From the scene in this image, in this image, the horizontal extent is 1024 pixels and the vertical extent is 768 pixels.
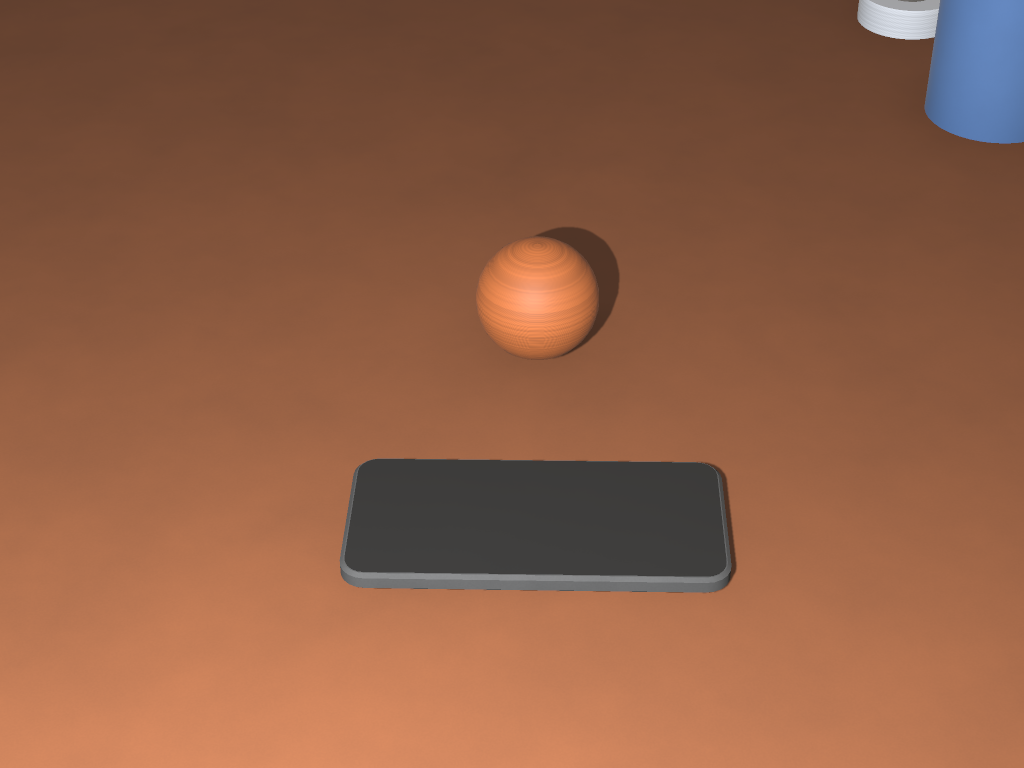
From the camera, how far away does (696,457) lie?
742 mm

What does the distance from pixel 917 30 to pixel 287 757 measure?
673 millimetres

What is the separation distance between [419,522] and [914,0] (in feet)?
1.94

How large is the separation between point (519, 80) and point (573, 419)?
337 mm

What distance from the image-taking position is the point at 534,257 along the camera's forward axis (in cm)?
76.9

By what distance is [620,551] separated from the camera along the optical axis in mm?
682

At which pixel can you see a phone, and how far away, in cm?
(536, 526), 69.4 cm

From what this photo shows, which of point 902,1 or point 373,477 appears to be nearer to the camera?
point 373,477

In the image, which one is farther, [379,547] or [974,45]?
[974,45]

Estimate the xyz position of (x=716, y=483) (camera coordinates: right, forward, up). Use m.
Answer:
(0.085, 0.715, -0.041)

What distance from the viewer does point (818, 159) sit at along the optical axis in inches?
37.59

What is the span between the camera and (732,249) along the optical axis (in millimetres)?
879

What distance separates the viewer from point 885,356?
2.631 feet

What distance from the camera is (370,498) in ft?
2.33

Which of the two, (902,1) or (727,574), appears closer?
(727,574)

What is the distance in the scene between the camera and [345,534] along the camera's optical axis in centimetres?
69.2

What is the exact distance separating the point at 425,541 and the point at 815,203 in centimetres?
34.0

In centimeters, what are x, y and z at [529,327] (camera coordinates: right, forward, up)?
(0.8, 76.8, 2.5)
